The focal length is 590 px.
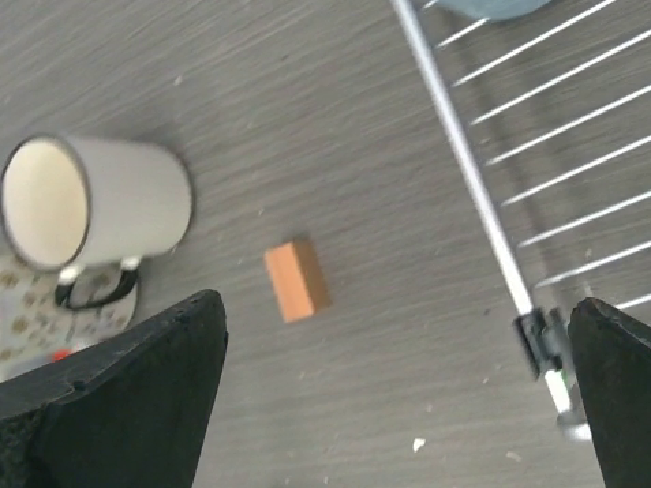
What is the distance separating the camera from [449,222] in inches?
14.41

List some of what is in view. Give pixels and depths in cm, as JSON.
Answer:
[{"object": "white mug", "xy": [97, 199], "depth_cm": 39.2}]

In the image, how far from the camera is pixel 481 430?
1.205 feet

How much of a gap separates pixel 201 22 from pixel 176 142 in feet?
0.301

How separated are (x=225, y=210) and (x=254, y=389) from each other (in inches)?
5.37

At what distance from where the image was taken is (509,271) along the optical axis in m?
0.282

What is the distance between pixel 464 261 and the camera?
0.363 m

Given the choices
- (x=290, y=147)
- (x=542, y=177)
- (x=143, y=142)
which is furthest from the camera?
(x=143, y=142)

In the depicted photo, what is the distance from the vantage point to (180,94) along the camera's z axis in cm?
46.8

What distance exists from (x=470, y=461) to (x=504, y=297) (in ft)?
0.364

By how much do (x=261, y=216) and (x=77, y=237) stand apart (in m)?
0.120

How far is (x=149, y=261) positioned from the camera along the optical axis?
0.501m

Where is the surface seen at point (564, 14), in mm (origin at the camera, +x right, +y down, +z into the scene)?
(136, -131, 318)

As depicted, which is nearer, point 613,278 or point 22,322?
point 613,278

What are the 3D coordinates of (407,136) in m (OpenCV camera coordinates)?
(0.054, -0.069, 0.375)

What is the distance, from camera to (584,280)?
12.81 inches

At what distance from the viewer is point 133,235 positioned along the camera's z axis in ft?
1.407

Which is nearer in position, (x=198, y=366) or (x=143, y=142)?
(x=198, y=366)
